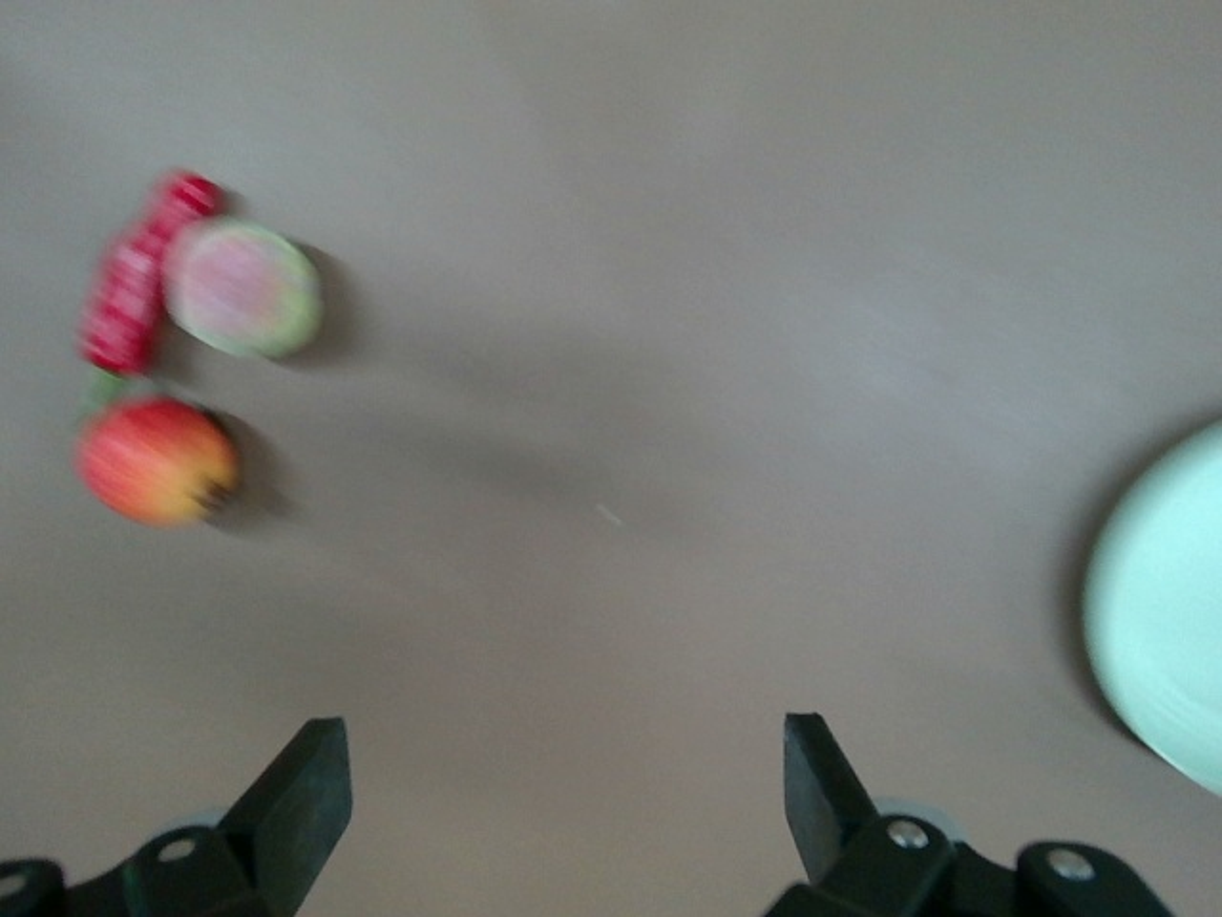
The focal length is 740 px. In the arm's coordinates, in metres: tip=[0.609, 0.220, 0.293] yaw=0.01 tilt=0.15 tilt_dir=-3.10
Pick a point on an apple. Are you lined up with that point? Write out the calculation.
Apple: at (157, 463)
Where the gripper would land: (667, 500)
Offset right in the image ≈ -0.295 m
Offset up in the image ≈ 0.030 m
Image right, in the arm's axes = (cos(yaw), sin(yaw)) = (cos(0.01), sin(0.01)) = (1.000, 0.010)
Image up, in the arm's axes = (-sin(yaw), cos(yaw)) = (-0.010, 1.000)
Move = offset right × image right + offset up × image up = -0.295 × (1.000, 0.010) + 0.030 × (-0.010, 1.000) = (-0.295, 0.027) m
Target = tip + move = (0.609, 0.220) + (-0.295, 0.027) = (0.314, 0.247) m
Distance to move = √((-0.295)² + 0.027²) = 0.296 m
Lined up (within 0.02 m)? 0.296 ≥ 0.02, so no
